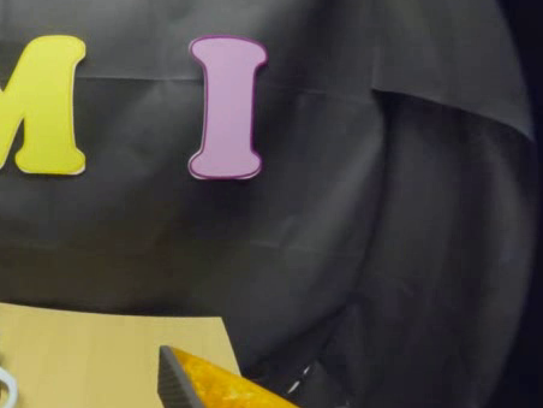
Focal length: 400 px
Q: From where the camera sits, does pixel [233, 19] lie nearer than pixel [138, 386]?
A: no
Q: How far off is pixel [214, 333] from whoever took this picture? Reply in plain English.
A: About 87.0cm from the camera.
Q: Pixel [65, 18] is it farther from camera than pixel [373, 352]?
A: no
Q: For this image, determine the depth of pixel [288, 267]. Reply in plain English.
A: It's 94.5cm away.
